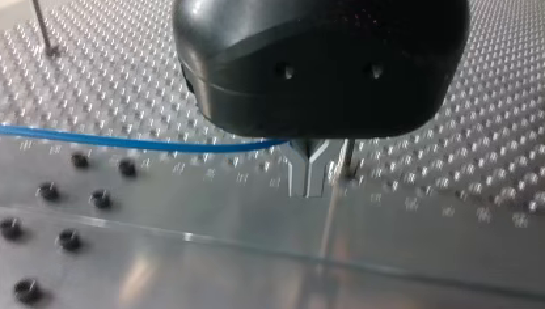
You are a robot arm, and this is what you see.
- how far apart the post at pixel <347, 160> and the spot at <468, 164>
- 87 millimeters.
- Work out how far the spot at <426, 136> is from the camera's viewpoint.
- 293 millimeters.
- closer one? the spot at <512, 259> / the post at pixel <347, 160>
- The spot at <512, 259>.
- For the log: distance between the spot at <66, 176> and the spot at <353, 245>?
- 166 millimeters.
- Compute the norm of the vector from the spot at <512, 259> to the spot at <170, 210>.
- 176 millimeters.
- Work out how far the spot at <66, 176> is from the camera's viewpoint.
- 231 millimeters.
